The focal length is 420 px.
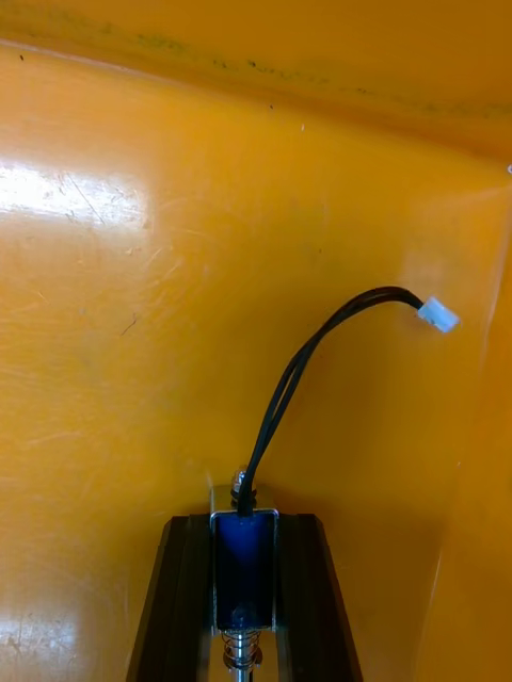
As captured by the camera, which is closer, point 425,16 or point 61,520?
point 425,16

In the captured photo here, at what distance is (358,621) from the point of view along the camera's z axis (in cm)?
11.7

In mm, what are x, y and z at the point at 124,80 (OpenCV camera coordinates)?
(-28, -57, 94)

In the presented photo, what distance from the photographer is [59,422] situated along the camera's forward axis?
99 millimetres

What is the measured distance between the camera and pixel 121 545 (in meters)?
0.104

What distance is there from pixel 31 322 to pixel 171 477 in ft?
0.164

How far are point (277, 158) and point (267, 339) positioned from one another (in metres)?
0.044

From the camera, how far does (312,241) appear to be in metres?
0.104

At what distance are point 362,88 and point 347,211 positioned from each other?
0.027 meters

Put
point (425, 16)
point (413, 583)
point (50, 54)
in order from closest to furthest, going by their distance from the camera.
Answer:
point (425, 16)
point (50, 54)
point (413, 583)

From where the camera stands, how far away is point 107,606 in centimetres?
10.5

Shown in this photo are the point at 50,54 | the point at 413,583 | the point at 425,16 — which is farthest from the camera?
the point at 413,583

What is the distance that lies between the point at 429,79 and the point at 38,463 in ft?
0.397

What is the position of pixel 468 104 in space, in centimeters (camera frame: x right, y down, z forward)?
(4.9, -4.9, 9.1)

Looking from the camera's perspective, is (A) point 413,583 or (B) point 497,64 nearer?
(B) point 497,64

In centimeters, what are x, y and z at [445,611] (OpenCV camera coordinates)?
(5.6, 7.8, 11.6)

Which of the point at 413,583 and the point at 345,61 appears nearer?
the point at 345,61

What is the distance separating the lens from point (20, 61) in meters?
0.091

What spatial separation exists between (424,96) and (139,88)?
6.3cm

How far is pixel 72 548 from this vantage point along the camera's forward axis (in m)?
0.102

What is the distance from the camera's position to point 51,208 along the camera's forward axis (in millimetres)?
94

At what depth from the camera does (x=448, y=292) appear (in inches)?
4.38
